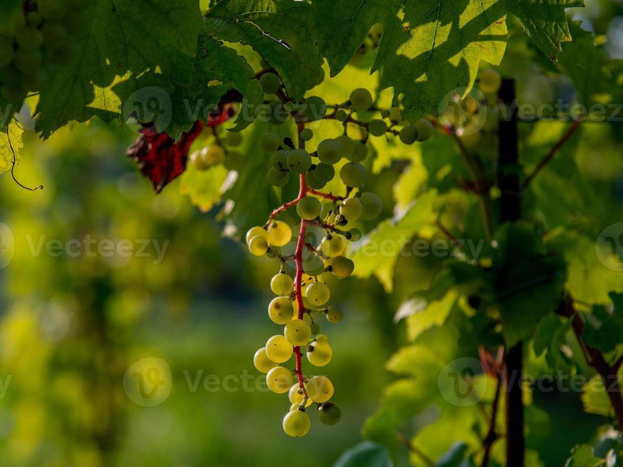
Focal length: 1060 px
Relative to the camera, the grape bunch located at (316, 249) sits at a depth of 55.1 cm.
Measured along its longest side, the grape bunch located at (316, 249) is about 17.6 cm.
